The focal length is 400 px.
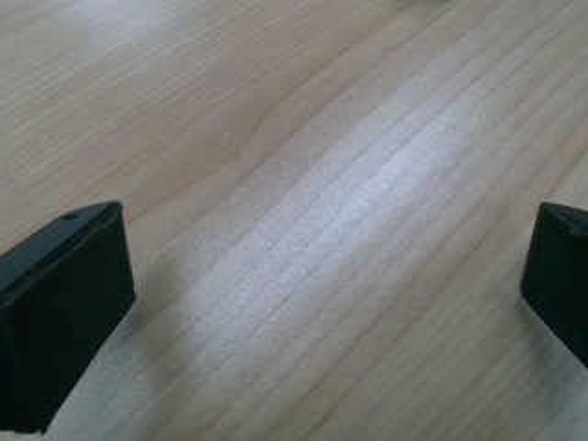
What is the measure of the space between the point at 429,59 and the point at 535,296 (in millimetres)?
82

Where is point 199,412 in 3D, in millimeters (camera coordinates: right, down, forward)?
(-22, 44, 91)

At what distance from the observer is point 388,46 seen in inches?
5.17

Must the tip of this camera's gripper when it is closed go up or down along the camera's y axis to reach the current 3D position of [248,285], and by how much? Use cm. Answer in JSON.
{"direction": "down", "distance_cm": 2.1}

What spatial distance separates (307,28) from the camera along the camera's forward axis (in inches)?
5.35

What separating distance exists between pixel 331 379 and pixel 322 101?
3.15 inches

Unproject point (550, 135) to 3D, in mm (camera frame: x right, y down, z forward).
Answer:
(76, -25, 116)

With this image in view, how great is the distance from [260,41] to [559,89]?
9.7cm

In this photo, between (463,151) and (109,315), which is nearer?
(109,315)

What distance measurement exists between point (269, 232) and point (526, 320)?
6.8cm

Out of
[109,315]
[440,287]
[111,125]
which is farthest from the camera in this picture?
[111,125]

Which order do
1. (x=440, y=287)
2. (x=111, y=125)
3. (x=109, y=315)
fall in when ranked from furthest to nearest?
(x=111, y=125), (x=440, y=287), (x=109, y=315)

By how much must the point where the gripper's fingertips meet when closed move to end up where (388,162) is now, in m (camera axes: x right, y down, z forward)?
(0.020, -0.012, 0.007)

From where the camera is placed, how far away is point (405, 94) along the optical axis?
0.405ft

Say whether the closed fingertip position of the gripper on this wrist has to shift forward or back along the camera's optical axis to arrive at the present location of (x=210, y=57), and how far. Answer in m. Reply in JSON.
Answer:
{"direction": "forward", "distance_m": 0.025}

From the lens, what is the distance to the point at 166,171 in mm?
116

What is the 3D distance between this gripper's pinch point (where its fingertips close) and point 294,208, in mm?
7

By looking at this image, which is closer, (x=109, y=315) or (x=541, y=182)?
(x=109, y=315)

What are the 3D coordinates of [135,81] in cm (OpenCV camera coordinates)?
(-5.1, -4.5, 13.0)

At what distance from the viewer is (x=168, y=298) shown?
10.2 centimetres

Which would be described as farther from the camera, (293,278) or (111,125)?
(111,125)

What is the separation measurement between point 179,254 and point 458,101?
0.094 metres

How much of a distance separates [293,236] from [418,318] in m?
0.038

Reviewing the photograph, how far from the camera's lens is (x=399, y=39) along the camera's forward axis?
13.3 cm

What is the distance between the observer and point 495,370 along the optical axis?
0.092 meters

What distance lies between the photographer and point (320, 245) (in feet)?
0.347

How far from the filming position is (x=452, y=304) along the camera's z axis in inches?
3.87
